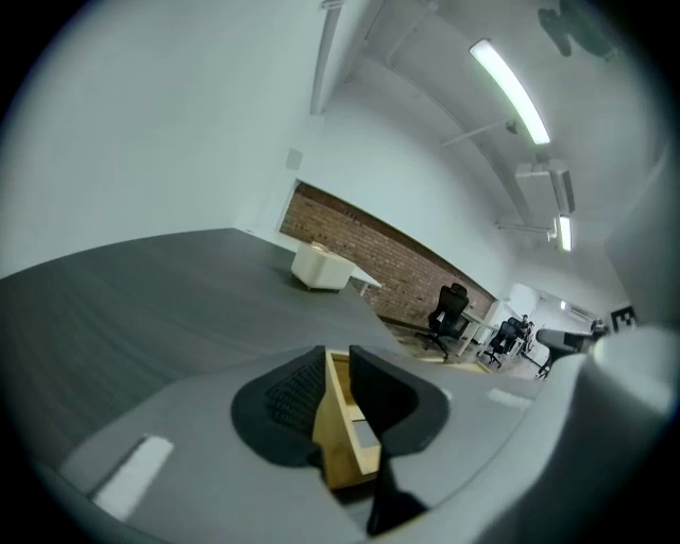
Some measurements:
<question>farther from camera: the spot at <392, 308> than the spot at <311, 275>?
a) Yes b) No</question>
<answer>a</answer>
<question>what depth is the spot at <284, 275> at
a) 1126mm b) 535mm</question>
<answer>b</answer>
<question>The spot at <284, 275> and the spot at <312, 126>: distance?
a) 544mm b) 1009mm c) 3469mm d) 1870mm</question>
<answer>d</answer>
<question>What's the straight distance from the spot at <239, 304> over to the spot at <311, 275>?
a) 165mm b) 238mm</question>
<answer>b</answer>
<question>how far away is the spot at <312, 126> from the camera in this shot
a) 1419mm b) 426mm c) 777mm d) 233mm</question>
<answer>a</answer>
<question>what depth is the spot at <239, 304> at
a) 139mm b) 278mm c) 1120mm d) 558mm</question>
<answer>b</answer>
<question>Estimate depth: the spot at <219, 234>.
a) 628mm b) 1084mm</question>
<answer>a</answer>
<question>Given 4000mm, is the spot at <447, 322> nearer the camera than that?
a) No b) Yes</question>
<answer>b</answer>
